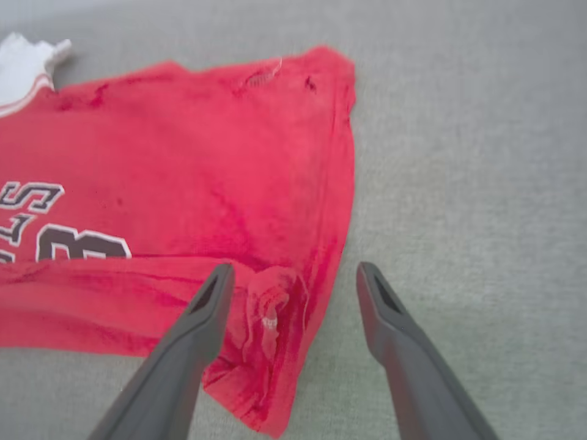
I'm trying to tell which is farther from the camera, the surface at (339, 172) or the surface at (294, 302).
1: the surface at (294, 302)
2: the surface at (339, 172)
2
what is distance of the surface at (500, 72) to the camera
1: 36 cm
2: 110 cm
3: 63 cm
4: 21 cm
4
Depth to the surface at (496, 421), please.
1: 7 cm
2: 2 cm
3: 4 cm
4: 14 cm
4
distance camera the surface at (265, 90)
1: 38 cm
2: 21 cm
3: 69 cm
2
